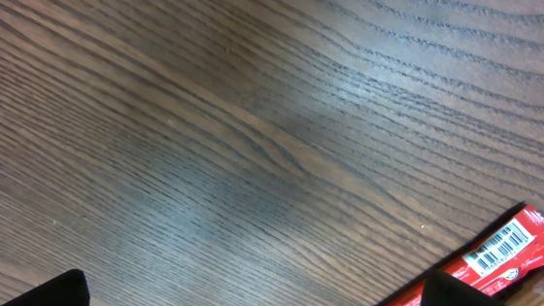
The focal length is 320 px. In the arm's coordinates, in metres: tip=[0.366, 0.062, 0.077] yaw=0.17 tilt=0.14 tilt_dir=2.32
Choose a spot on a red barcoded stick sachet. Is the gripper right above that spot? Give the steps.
Red barcoded stick sachet: at (491, 255)
Where the gripper would land: (260, 186)
Gap right in the picture ≈ 0.127 m
Gap up in the picture ≈ -0.032 m
Picture right, in the arm's axes = (cos(yaw), sin(yaw)) = (cos(0.17), sin(0.17)) = (0.986, 0.169)
Picture up, in the arm's axes = (-sin(yaw), cos(yaw)) = (-0.169, 0.986)
Move = gap right * picture right + gap up * picture up = 0.127 * (0.986, 0.169) + (-0.032) * (-0.169, 0.986) = (0.131, -0.010) m
Goal = tip + move = (0.366, 0.062) + (0.131, -0.010) = (0.497, 0.052) m
Distance to move = sqrt(0.131^2 + (-0.010)^2) = 0.131 m
Lined up (within 0.02 m)? 0.131 >= 0.02, so no
